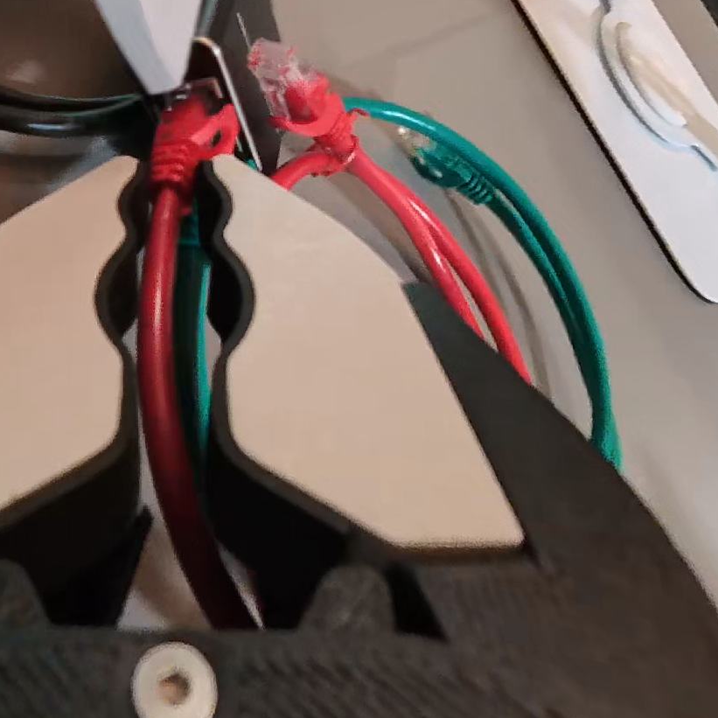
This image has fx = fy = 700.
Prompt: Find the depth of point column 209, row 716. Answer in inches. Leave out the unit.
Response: 2.2

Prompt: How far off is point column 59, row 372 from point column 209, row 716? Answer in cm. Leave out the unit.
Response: 3.9

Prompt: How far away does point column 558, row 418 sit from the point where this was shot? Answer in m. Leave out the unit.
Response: 0.089

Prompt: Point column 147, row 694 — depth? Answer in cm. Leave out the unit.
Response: 5.5

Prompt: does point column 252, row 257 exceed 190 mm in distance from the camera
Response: No

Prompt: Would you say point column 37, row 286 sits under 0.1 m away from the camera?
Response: Yes

